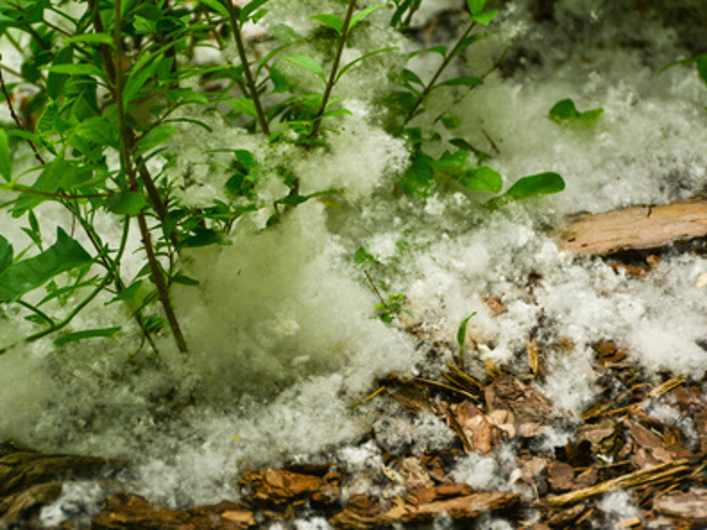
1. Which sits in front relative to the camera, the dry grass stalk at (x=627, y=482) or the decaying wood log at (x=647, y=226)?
That would be the dry grass stalk.
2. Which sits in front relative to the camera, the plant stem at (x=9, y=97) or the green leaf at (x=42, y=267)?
That would be the green leaf.
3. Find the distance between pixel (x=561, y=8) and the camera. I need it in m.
That's 0.587 m.
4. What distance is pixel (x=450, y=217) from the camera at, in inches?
19.2 in from the camera.
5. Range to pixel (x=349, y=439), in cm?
It's 40.1 cm away.
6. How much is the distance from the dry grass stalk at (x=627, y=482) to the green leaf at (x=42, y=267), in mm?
Roughly 272 mm.
